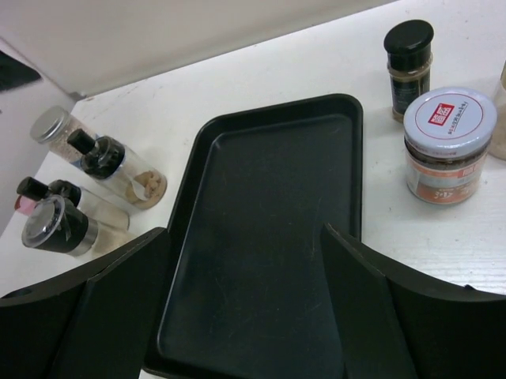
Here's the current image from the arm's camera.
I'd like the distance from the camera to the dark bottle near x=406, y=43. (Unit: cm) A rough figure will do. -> 28
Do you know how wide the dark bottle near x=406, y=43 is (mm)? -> 37
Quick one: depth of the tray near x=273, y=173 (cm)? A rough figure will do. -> 40
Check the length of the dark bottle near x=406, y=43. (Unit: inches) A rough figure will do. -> 4
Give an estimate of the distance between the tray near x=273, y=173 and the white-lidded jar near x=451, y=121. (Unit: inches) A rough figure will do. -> 8
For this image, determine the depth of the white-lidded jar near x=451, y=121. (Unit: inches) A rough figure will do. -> 9
